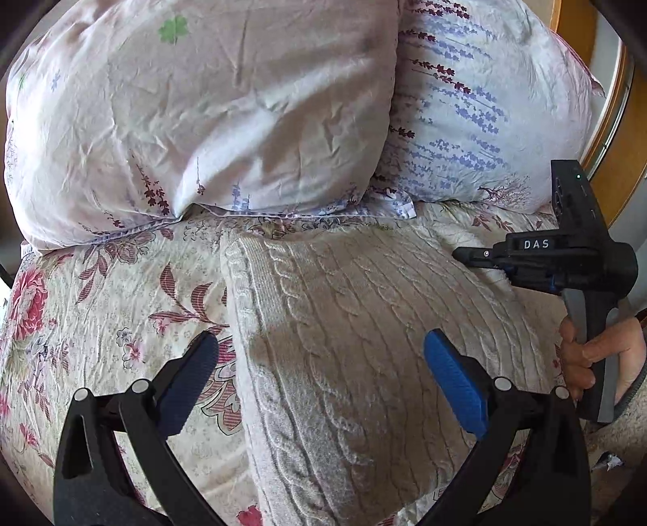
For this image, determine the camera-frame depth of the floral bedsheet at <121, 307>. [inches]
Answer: 6.9
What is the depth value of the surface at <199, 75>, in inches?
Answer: 4.8
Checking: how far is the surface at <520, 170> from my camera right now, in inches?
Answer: 9.3
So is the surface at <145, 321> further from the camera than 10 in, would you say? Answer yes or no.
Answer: no
